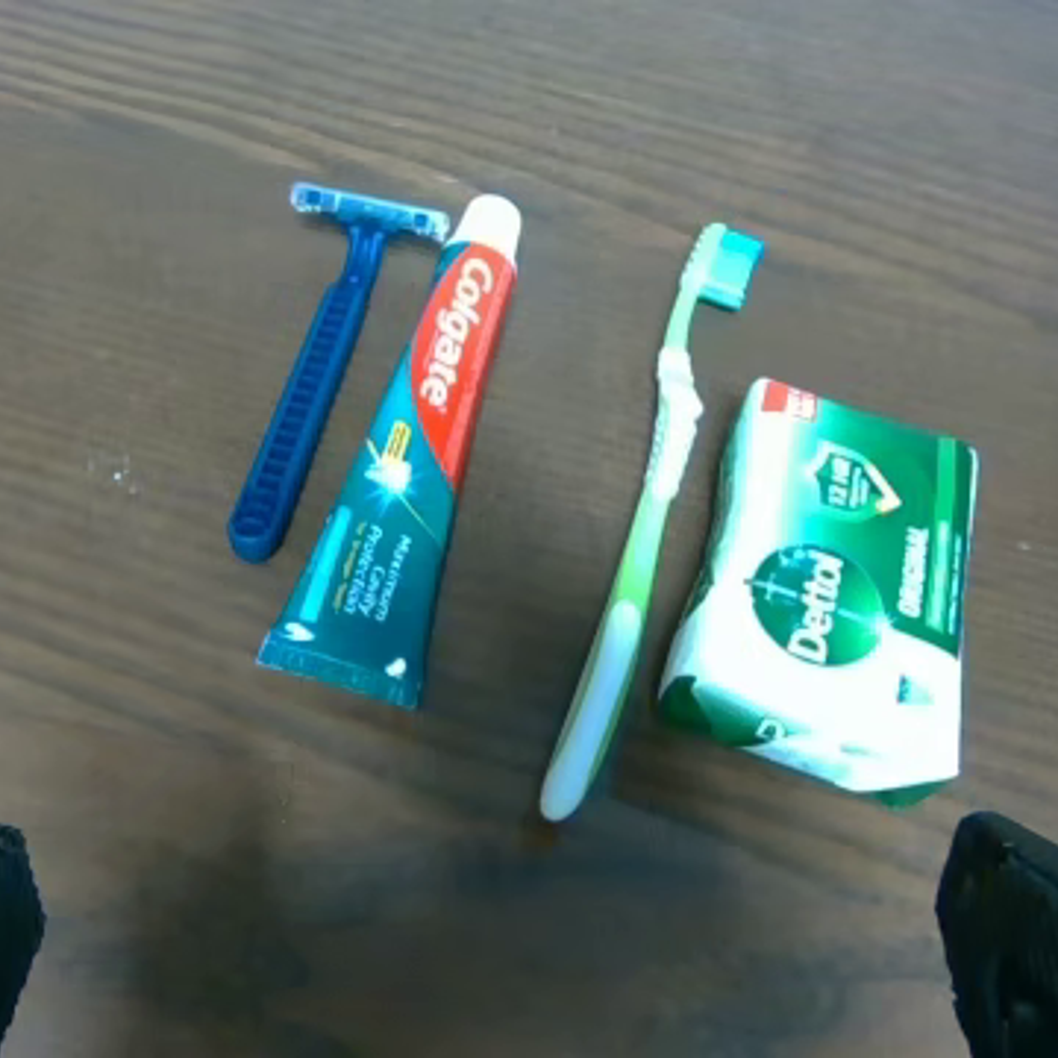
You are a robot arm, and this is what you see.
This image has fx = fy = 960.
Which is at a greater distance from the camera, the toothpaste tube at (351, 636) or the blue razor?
blue razor
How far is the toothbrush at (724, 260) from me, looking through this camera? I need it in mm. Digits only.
277
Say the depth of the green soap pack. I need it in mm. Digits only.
187
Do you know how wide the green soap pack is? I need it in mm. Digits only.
52
